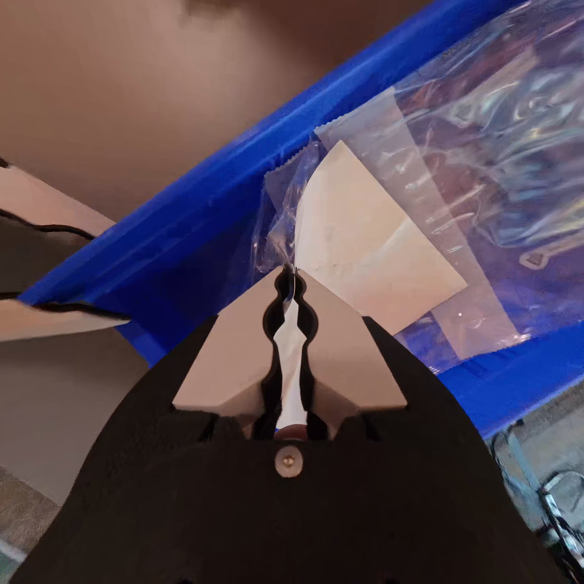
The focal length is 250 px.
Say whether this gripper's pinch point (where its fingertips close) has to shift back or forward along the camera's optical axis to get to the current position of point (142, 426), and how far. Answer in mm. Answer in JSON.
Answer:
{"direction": "back", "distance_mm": 94}

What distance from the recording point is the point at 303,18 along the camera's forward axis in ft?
0.594

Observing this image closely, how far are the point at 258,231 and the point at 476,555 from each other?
0.480 ft

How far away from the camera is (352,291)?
14.0cm

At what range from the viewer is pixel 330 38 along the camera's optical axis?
18.5 centimetres

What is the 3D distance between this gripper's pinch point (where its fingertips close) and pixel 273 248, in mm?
21

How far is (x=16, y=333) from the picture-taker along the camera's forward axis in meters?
0.116

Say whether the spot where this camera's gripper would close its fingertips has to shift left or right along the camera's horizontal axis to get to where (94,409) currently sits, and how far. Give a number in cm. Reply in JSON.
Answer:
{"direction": "left", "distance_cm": 18.8}

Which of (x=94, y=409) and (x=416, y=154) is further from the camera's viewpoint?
(x=94, y=409)

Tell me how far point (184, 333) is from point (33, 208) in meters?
0.122

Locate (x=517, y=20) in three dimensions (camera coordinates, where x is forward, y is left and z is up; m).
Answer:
(0.112, -0.103, 0.125)

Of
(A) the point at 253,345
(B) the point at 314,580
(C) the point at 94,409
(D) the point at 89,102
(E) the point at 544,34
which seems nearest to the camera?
(B) the point at 314,580

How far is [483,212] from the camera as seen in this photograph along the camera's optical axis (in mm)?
129

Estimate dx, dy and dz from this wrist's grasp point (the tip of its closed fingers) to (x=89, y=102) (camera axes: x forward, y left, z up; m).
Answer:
(0.028, 0.149, 0.125)

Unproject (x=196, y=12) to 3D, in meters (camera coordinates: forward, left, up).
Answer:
(0.175, 0.068, 0.199)

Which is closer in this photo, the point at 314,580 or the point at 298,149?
the point at 314,580

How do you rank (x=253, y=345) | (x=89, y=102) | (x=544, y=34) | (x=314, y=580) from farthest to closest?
(x=89, y=102)
(x=544, y=34)
(x=253, y=345)
(x=314, y=580)

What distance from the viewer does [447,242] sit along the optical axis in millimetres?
134

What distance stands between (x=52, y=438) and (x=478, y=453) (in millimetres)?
343

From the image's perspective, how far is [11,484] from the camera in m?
1.085

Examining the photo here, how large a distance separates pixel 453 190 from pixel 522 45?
0.206 ft

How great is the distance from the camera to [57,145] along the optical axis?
0.184 m

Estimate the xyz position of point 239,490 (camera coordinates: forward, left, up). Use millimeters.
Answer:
(45, 10, -37)

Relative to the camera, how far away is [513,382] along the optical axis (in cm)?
16.4

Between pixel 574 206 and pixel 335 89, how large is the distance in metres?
0.129

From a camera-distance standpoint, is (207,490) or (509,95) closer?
(207,490)

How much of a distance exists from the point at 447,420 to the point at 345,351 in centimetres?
3.1
